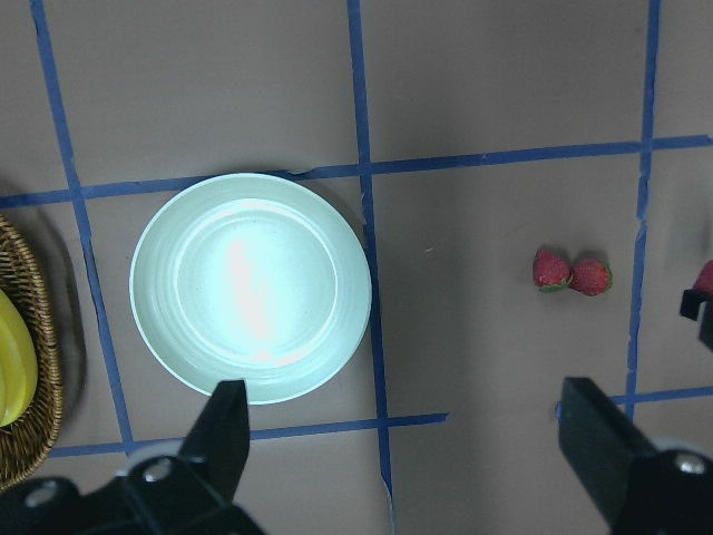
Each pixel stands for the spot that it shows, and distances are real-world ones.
distance between the spot at pixel (427, 188) and the spot at pixel (168, 433) ... 32.5 cm
dist the spot at pixel (537, 69) to the spot at pixel (235, 279) ... 30.3 cm
depth reading for the spot at pixel (67, 203) ... 42.8 cm
camera-to-spot at pixel (587, 447) distance ... 12.8 cm
camera depth of the spot at pixel (427, 188) ... 43.9 cm
larger camera distance the spot at pixel (318, 426) or the spot at pixel (537, 69) ... The spot at pixel (318, 426)
the spot at pixel (235, 279) depth (from camera) ... 44.5 cm
